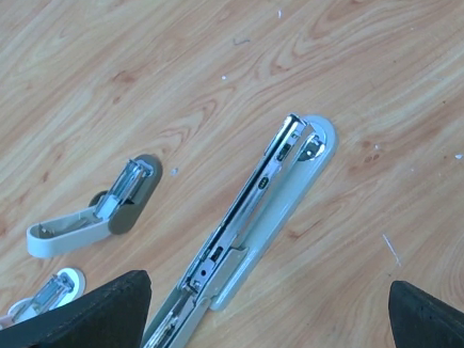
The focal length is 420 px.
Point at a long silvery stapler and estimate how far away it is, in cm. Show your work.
Position in the image: (301, 149)
Opposite edges: (191, 264), (234, 293)
Span in pixels = sqrt((234 - 191)^2 + (293 - 264)^2) = 52 px
Real span ≈ 3.7 cm
Distance = focal length * real span / span in pixels = 420 * 3.7 / 52 = 29.9 cm
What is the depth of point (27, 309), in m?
0.333
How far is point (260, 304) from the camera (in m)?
0.288
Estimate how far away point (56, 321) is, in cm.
9.7
